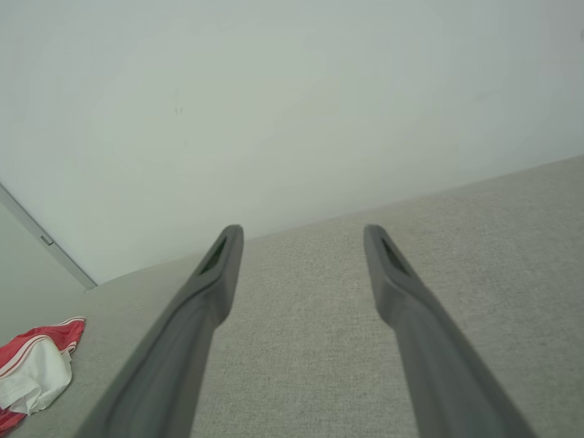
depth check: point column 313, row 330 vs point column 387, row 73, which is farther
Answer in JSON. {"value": "point column 387, row 73"}
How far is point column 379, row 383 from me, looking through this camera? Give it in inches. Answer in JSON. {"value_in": 8.9}
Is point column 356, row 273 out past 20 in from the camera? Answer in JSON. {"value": false}
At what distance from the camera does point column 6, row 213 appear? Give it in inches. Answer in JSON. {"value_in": 33.6}
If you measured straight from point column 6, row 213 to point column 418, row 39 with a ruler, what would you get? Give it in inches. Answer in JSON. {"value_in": 44.5}
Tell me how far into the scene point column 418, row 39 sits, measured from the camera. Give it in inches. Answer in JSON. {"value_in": 18.7}
